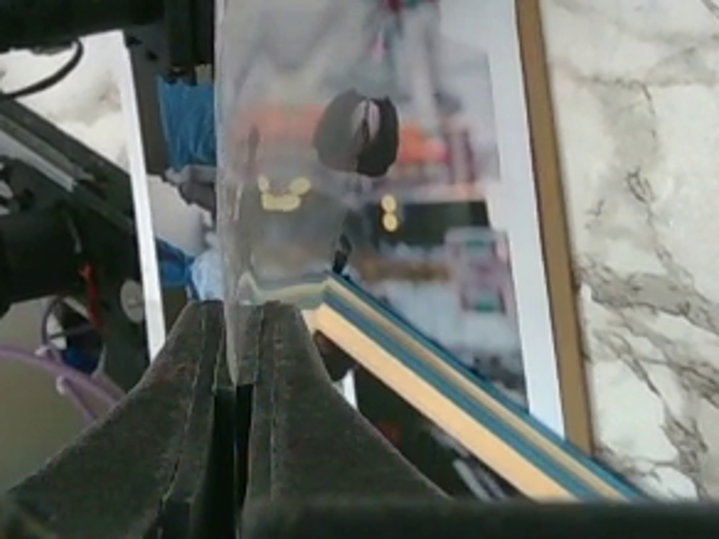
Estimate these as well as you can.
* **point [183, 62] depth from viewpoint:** 36.5 cm.
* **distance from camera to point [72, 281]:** 65.9 cm.
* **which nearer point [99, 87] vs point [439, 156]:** Point [439, 156].
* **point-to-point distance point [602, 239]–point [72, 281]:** 39.8 cm.
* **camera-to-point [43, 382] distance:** 75.6 cm.
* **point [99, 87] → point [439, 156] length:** 29.0 cm.
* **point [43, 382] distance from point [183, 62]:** 46.4 cm.
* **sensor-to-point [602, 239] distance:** 39.2 cm.
